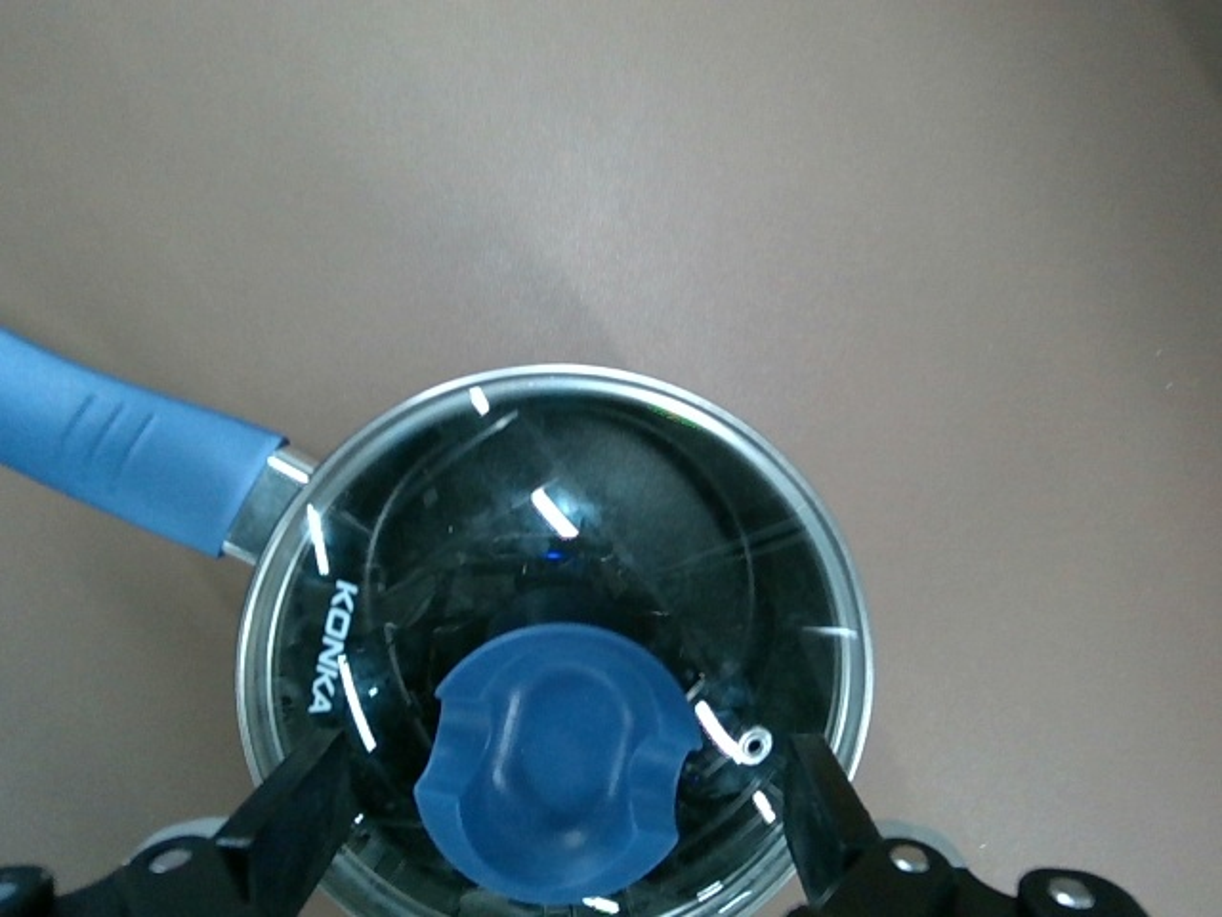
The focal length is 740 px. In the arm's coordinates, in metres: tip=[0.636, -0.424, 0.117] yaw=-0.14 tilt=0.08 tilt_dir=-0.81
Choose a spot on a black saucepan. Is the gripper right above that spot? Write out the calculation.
Black saucepan: at (552, 629)
Spot straight below the gripper: (570, 746)
Error right in the picture ≈ -0.002 m
Error up in the picture ≈ 0.025 m
Picture right, in the arm's axes = (cos(yaw), sin(yaw)) = (cos(-0.14), sin(-0.14)) = (0.990, -0.140)
Picture up, in the arm's axes = (-sin(yaw), cos(yaw)) = (0.140, 0.990)
Move = error right · picture right + error up · picture up = -0.002 · (0.990, -0.140) + 0.025 · (0.140, 0.990) = (0.002, 0.025) m
Goal = tip + move = (0.636, -0.424) + (0.002, 0.025) = (0.638, -0.399) m
Length of the move = √(0.002² + 0.025²) = 0.025 m
Lined up (within 0.02 m)? 0.025 ≥ 0.02, so no
